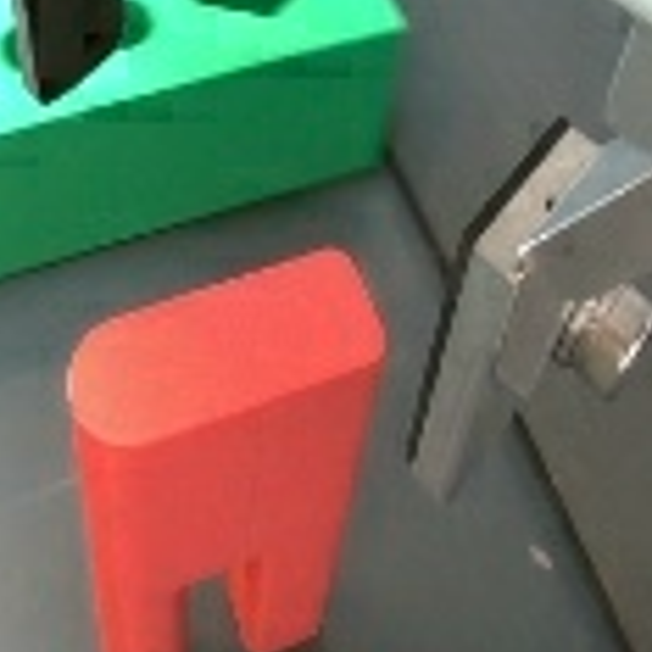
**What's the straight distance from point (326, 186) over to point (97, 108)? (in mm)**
99 mm

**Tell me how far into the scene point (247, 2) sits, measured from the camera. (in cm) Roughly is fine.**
36 cm

